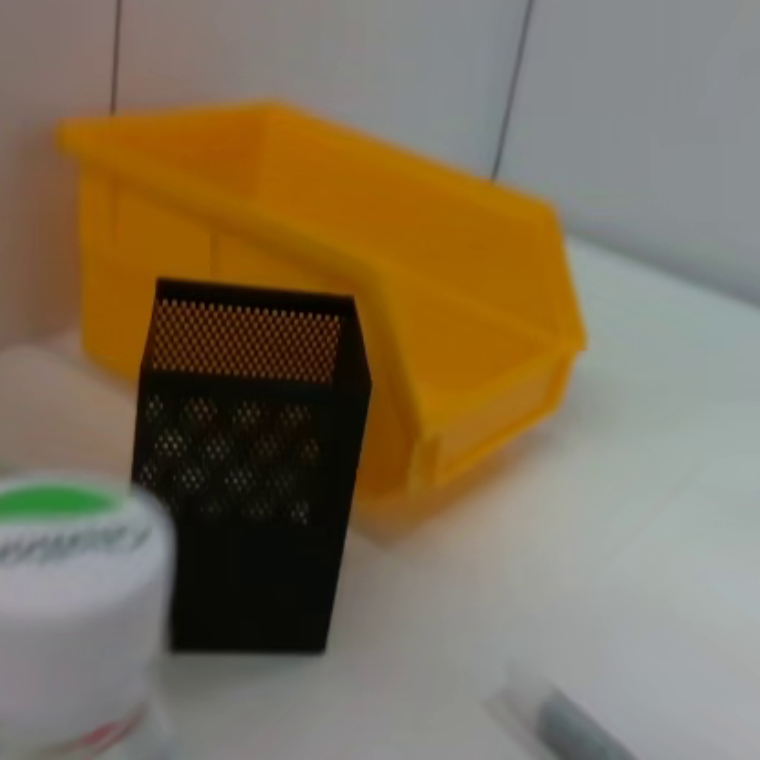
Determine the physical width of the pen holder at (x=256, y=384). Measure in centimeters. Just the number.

7.0

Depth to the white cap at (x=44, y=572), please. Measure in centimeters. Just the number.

14.3

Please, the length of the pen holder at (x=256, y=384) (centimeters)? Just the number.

12.8

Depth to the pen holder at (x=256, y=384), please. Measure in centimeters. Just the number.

34.7

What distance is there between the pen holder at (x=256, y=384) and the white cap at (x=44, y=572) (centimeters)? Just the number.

20.4

